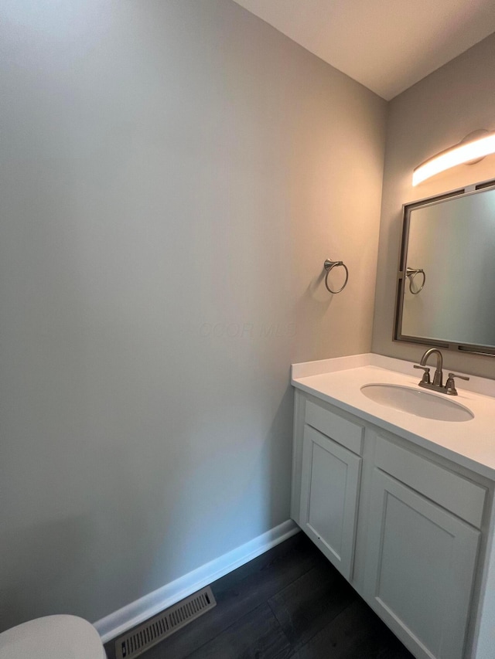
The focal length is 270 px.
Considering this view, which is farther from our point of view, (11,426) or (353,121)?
(353,121)

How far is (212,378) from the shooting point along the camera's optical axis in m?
1.17

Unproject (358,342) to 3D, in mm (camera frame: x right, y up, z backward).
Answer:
(694, -82, -1678)

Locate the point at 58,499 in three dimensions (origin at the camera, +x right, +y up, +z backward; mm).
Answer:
(-647, -582, -917)

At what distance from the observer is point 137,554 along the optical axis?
3.55 ft

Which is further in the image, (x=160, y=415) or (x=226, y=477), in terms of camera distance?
(x=226, y=477)

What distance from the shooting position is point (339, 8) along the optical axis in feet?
3.45

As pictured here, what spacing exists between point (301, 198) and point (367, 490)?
132cm

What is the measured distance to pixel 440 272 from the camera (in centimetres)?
138

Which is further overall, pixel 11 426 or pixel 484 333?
pixel 484 333

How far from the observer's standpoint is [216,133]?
3.48ft

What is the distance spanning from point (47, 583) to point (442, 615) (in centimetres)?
130

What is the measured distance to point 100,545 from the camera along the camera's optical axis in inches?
39.5

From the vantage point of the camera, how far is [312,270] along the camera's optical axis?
139cm

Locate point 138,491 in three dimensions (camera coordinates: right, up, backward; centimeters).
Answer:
(-43, -64, -105)

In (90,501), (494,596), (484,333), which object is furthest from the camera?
(484,333)

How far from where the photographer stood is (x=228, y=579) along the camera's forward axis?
1283 millimetres

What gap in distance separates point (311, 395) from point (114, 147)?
127 cm

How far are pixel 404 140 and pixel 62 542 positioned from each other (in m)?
2.41

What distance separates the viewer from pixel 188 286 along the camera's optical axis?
3.50 ft

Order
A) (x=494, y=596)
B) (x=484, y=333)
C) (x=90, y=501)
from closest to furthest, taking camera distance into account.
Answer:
(x=494, y=596)
(x=90, y=501)
(x=484, y=333)

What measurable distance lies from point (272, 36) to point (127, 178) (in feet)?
2.99

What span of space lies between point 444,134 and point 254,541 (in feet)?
7.41
